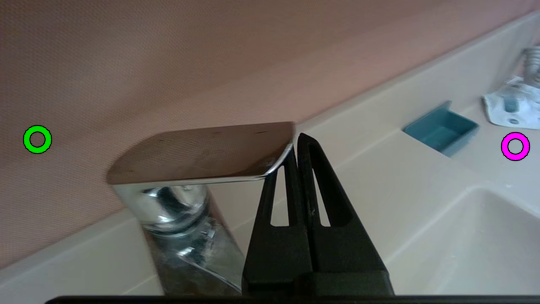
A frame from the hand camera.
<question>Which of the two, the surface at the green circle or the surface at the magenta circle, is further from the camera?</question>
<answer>the surface at the magenta circle</answer>
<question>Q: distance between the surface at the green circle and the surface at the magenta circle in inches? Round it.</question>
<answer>23 inches</answer>
